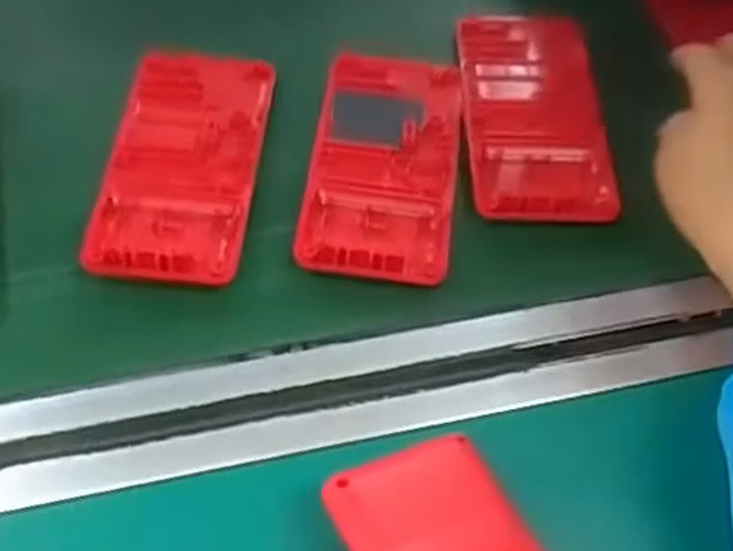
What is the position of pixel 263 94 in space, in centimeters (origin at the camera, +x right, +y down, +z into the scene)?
(-4.7, -8.2, 41.3)

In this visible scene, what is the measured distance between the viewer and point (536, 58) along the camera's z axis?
1.428 feet

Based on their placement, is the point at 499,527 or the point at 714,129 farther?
the point at 714,129

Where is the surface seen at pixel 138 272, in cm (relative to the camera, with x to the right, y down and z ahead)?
(-9.0, -0.1, 36.1)

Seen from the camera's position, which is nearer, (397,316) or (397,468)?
(397,468)

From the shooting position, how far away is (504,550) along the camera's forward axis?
305 millimetres

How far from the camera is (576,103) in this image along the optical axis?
423 millimetres

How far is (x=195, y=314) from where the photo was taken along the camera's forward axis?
36.7cm

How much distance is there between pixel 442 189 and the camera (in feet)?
1.286

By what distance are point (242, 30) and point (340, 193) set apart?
0.544 ft

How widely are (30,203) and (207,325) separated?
97 mm

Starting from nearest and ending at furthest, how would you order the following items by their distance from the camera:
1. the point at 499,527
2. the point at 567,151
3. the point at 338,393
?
1. the point at 499,527
2. the point at 338,393
3. the point at 567,151

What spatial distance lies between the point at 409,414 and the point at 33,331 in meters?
0.153

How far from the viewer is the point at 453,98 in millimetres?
419

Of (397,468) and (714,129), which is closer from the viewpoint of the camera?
(397,468)

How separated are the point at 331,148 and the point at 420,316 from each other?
8.6cm

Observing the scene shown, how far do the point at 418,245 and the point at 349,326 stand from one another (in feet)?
0.146

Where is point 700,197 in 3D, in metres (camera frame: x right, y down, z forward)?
(0.133, -0.031, 0.364)

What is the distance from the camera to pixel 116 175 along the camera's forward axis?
385mm

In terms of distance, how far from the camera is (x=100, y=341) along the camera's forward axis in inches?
14.42

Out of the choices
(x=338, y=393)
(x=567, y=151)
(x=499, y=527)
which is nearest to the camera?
(x=499, y=527)

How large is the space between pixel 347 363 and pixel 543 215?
107 mm

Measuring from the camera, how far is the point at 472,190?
1.288ft
